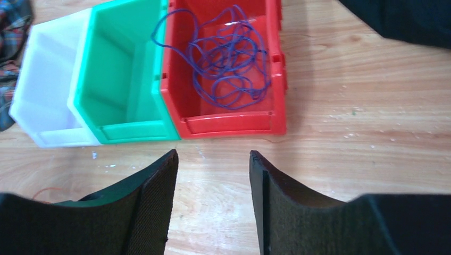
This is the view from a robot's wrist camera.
fingertip-to-red bin at <204, 120> distance: 10 centimetres
the black garment at <412, 21> side relative to gripper (left/right): Right
jaw tips to the green bin at <119, 105> forward along the approach axis: 15 centimetres
